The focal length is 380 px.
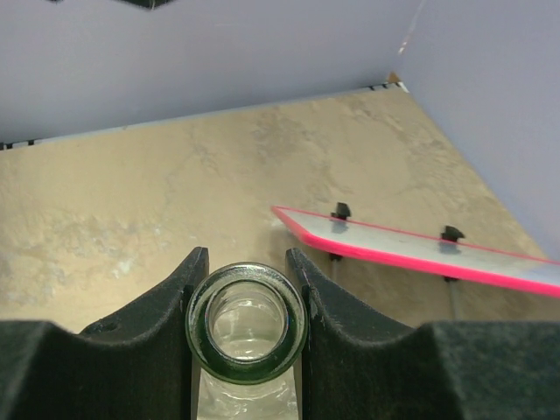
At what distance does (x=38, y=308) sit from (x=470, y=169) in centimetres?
64.3

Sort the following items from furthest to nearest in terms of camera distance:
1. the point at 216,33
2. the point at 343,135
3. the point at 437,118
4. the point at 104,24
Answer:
1. the point at 437,118
2. the point at 343,135
3. the point at 216,33
4. the point at 104,24

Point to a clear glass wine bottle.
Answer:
(247, 375)

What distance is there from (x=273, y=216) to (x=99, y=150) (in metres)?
0.273

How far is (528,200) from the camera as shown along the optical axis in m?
0.566

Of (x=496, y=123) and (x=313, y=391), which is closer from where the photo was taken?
(x=313, y=391)

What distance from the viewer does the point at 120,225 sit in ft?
1.546

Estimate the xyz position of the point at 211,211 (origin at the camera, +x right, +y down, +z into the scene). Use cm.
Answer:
(-9.3, 0.2, 50.6)

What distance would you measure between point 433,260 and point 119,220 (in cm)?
39.5

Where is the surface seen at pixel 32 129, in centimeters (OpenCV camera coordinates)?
(-38.1, -12.4, 55.7)

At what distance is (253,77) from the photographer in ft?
2.131

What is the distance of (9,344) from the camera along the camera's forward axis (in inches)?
1.24

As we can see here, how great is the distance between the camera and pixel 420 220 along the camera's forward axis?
554 millimetres

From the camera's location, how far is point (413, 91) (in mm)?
731

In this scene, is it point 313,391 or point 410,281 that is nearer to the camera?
point 313,391

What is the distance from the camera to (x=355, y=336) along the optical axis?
0.065m

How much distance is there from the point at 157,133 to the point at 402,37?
47.8 cm

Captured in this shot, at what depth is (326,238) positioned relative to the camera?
0.205 meters
